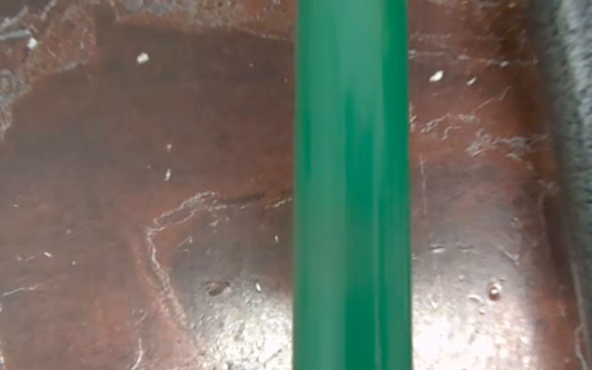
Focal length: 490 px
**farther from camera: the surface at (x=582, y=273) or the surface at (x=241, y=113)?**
the surface at (x=241, y=113)

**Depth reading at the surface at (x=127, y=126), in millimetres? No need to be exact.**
149 millimeters

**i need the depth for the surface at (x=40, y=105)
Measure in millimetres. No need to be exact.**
150 millimeters

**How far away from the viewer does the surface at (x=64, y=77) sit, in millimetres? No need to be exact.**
148 millimeters

